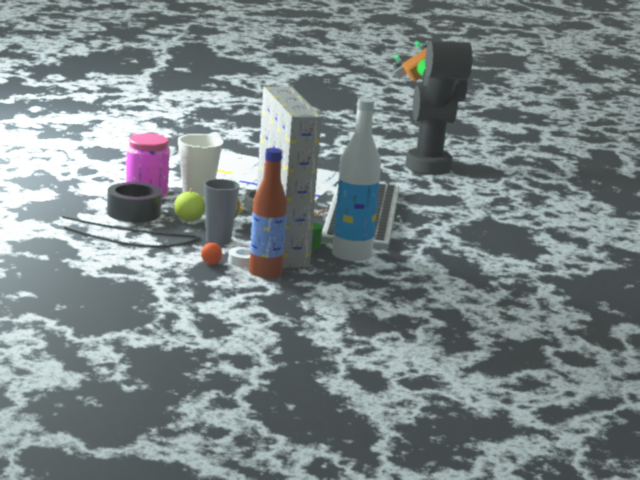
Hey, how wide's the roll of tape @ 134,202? 0.10 m.
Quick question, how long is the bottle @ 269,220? 0.24 m.
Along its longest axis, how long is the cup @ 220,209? 0.12 m.
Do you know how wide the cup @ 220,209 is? 0.06 m.
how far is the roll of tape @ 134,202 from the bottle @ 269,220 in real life 0.36 m.
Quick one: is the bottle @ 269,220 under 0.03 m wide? Nope.
